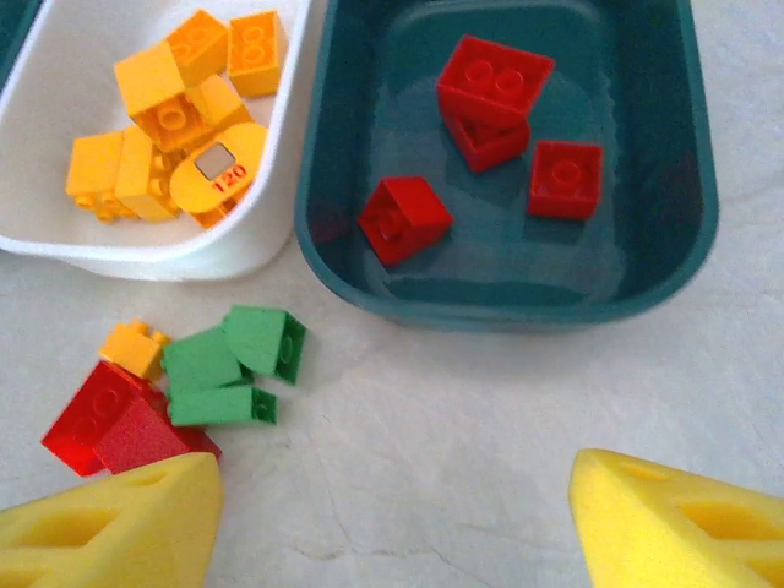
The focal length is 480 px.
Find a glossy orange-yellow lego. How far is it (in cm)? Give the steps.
Location: (213, 178)
Edges: (185, 210), (258, 125)
Apparent span = √((258 − 185)² + (210 − 125)²) = 112 px
Actual span ≈ 6.1 cm
Distance = focal length × actual span ÷ apparent span = 480 × 6.1 ÷ 112 = 26.1 cm
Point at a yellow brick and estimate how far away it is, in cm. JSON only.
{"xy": [257, 36], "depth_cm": 30.3}
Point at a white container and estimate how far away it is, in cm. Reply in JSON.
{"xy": [61, 97], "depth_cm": 28.4}
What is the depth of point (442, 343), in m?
0.242
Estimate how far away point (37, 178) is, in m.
0.268
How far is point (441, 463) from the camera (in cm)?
22.3
